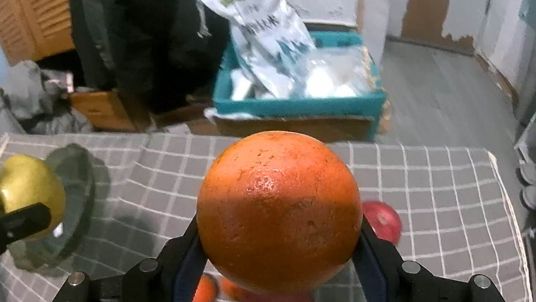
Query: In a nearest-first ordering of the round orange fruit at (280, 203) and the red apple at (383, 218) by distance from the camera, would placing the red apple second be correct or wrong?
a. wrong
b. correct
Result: b. correct
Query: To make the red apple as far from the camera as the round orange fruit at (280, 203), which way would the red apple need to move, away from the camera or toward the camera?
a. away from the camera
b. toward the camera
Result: b. toward the camera
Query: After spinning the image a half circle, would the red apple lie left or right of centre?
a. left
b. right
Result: a. left
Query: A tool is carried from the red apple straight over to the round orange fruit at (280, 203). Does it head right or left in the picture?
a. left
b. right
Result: a. left
